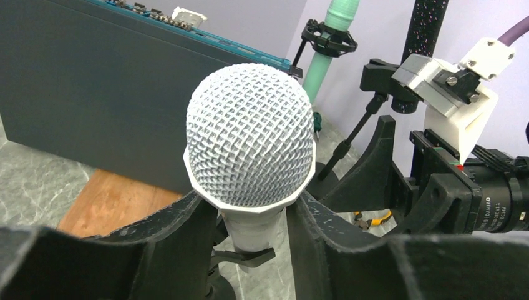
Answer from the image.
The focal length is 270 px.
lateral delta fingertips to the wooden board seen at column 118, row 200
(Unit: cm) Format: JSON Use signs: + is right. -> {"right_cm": -26.0}
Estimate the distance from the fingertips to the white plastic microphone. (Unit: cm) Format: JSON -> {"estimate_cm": 6.7}
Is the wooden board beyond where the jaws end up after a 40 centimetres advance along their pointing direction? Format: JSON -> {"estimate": false}
